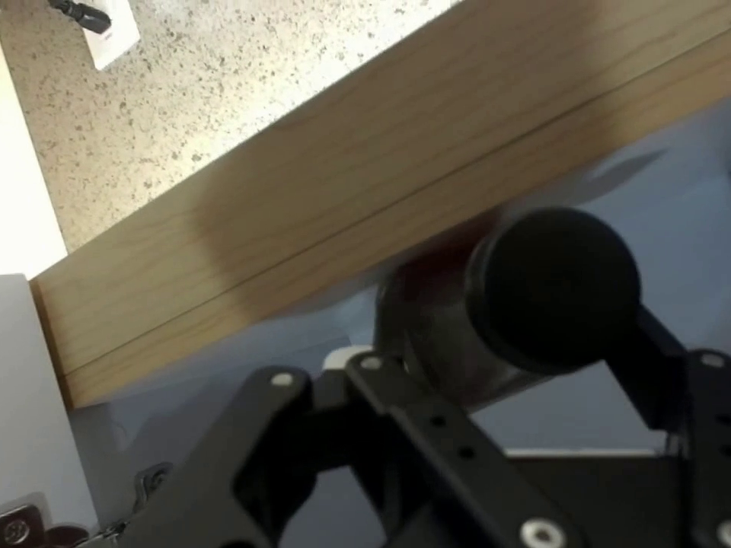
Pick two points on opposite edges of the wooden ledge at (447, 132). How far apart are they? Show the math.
True size ≈ 6.6 cm
Opposite edges: (403, 40), (484, 209)
Size in the image = √((484 − 403)² + (209 − 40)²) = 187 px
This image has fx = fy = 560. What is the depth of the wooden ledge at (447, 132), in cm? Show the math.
Depth = focal length × true size ÷ size in the image = 560 × 6.6 ÷ 187 = 19.8 cm
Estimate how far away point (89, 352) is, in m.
0.26
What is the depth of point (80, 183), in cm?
67.1
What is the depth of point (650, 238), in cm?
41.5
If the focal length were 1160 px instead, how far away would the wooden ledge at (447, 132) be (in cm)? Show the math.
Depth = focal length × true size ÷ size in the image = 1160 × 6.6 ÷ 187 = 40.9 cm
